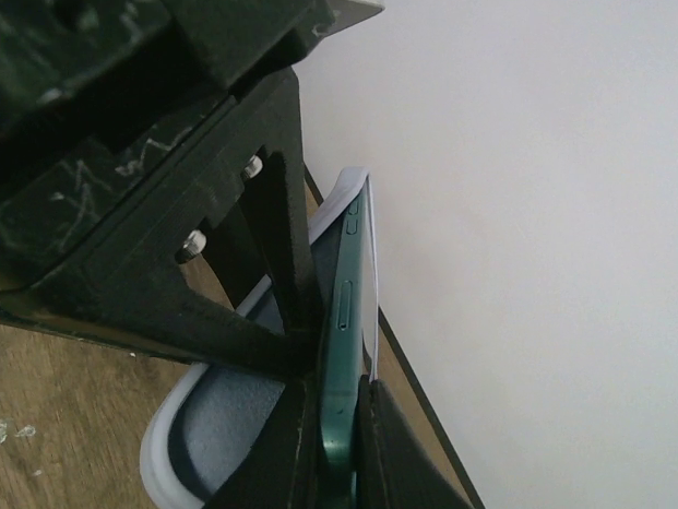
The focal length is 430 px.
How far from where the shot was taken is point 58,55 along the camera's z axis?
31 mm

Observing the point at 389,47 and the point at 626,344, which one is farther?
the point at 389,47

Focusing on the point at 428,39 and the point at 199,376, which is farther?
the point at 428,39

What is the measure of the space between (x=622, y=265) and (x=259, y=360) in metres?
0.409

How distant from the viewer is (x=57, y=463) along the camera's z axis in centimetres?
25.8

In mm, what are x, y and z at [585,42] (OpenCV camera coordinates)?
(227, -196, 387)

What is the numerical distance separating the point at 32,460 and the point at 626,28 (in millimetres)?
551

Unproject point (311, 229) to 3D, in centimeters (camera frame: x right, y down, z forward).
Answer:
(-0.9, -0.8, 14.0)

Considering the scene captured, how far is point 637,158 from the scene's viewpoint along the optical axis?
0.374 m

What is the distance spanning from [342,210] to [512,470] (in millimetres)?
467

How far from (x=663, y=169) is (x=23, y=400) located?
1.683ft

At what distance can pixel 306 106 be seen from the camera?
615 millimetres

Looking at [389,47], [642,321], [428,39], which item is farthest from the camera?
[389,47]

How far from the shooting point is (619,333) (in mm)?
399

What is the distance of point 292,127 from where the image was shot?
9.1 centimetres

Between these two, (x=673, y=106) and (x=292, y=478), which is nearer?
(x=292, y=478)

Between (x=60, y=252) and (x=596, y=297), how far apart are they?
457 millimetres

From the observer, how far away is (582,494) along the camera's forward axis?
17.27 inches

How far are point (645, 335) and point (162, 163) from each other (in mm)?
455

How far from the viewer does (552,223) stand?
424 mm

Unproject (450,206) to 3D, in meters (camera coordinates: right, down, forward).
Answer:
(0.129, -0.055, 0.492)

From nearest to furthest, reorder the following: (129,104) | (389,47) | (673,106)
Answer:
(129,104)
(673,106)
(389,47)

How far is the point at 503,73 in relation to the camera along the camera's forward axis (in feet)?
1.431
